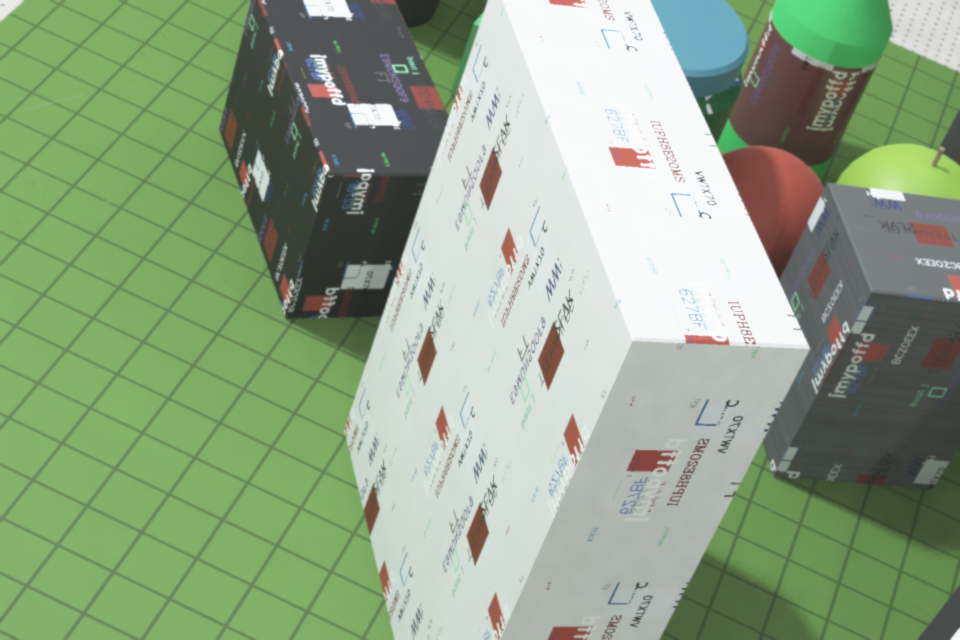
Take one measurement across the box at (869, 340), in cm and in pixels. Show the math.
Actual size ≈ 12.5 cm
Edge pixels: (857, 482), (882, 190)
Size in pixels = √((882 - 857)² + (482 - 190)²) = 293 px
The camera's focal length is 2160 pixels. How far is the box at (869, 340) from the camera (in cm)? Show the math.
Depth = focal length · actual size / size in pixels = 2160 · 12.5 / 293 = 92.2 cm
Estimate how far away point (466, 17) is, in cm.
109.4
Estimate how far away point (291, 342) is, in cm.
88.2
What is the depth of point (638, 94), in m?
0.685
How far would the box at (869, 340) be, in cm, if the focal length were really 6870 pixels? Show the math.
Depth = focal length · actual size / size in pixels = 6870 · 12.5 / 293 = 293.1 cm
